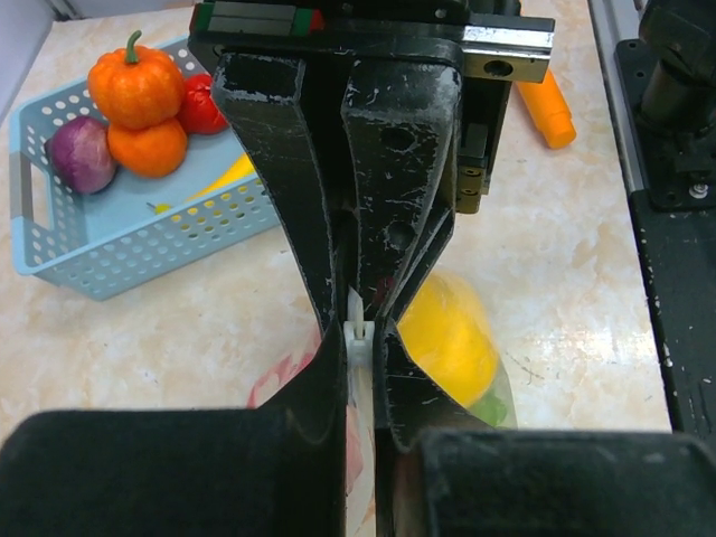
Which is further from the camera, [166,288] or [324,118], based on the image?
[166,288]

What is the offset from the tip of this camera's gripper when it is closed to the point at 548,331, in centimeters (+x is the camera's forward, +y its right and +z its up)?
(22.5, 14.6, -3.0)

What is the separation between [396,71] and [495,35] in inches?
0.86

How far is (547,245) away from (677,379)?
0.451ft

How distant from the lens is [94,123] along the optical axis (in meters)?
0.473

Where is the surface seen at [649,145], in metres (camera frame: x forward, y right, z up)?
(0.418, 0.256, 0.108)

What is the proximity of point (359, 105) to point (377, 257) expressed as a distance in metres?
0.049

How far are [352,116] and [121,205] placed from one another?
476mm

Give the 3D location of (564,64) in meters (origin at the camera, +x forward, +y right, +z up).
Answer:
(0.490, 0.212, 0.210)

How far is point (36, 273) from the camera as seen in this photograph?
382 millimetres

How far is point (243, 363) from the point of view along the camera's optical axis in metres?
0.406

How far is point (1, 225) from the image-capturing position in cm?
52.8

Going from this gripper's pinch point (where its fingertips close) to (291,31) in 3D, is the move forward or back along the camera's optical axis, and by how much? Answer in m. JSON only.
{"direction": "back", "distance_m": 0.048}

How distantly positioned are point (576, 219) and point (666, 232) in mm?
69

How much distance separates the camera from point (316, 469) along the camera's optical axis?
0.047m

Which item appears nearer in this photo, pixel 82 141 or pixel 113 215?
pixel 82 141

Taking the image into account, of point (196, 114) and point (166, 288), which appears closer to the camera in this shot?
point (166, 288)

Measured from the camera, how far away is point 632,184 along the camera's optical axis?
417mm

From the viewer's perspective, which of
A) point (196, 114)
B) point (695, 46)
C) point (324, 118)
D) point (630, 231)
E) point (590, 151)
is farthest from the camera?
point (196, 114)

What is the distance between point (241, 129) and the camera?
0.113 meters

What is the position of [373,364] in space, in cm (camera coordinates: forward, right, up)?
(10.9, 0.3, -2.2)

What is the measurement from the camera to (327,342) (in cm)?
12.3

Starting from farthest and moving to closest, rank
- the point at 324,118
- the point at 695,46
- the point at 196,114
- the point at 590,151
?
the point at 196,114, the point at 590,151, the point at 695,46, the point at 324,118

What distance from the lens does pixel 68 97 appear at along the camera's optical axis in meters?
0.487

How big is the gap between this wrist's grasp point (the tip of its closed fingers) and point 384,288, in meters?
0.017

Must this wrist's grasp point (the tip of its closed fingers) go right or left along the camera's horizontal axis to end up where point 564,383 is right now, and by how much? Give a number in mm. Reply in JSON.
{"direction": "right", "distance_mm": 151}
